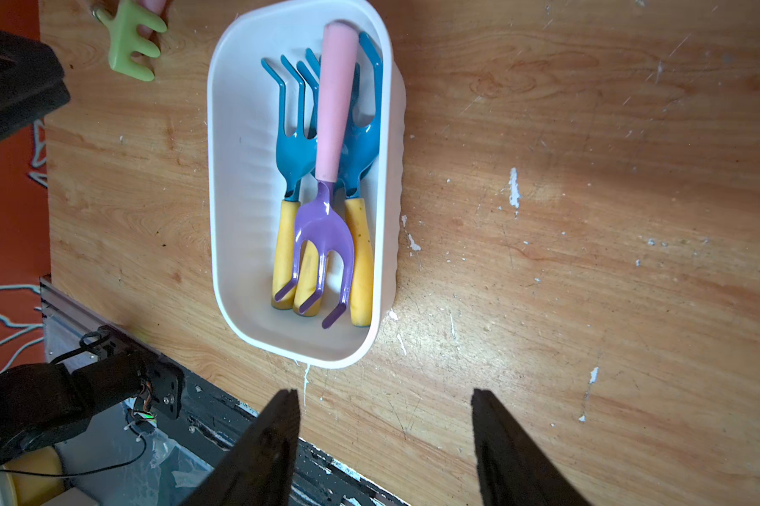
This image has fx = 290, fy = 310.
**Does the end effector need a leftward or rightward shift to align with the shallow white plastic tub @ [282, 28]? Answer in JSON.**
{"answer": "left"}

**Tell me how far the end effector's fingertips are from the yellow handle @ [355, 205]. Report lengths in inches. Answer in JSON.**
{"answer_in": 6.5}

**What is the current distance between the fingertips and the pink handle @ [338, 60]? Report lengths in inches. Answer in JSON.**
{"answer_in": 8.2}

